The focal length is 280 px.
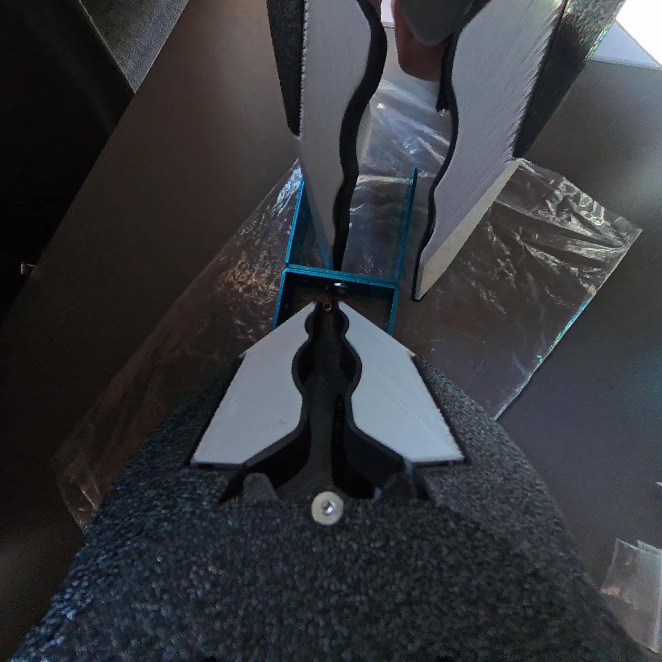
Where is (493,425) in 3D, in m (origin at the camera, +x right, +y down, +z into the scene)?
(0.042, 0.024, 0.072)

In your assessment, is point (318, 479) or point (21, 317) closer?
point (318, 479)

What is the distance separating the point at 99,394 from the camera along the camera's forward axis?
159mm

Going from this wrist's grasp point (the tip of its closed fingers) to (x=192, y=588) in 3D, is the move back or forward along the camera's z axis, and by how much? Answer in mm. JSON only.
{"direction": "back", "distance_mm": 110}

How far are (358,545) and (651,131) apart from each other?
250mm

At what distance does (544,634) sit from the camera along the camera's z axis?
0.038 meters

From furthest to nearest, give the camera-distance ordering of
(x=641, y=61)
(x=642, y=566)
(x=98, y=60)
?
(x=98, y=60)
(x=641, y=61)
(x=642, y=566)

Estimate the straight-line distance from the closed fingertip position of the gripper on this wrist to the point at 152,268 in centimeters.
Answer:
10.9

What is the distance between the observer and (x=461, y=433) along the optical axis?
69mm

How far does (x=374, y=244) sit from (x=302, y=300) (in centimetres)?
5.2

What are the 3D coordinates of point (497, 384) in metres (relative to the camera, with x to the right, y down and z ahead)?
(0.087, 0.028, 0.146)

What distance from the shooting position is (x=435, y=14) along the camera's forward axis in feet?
0.317

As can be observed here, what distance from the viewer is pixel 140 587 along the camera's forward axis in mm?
42

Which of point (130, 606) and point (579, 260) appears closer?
point (130, 606)

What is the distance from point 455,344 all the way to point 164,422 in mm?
136

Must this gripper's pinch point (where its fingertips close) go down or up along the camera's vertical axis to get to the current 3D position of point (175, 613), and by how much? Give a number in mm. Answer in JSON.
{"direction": "down", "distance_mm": 56}

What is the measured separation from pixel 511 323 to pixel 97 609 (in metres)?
0.176

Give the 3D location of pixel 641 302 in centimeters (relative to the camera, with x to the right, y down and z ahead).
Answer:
(16.2, -1.5, 14.5)

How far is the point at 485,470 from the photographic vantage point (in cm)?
6.2

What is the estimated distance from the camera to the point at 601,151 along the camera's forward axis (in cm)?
15.4

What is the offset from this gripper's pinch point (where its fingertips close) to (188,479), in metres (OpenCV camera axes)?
(-0.030, 0.047, -0.092)

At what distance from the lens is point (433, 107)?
16.4 centimetres

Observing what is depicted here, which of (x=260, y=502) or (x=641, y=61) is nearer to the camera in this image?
(x=260, y=502)

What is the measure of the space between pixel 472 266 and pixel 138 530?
0.556 feet

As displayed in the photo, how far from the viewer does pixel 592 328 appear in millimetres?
146

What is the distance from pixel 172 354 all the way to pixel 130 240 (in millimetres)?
75

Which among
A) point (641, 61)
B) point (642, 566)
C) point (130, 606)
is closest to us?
point (130, 606)
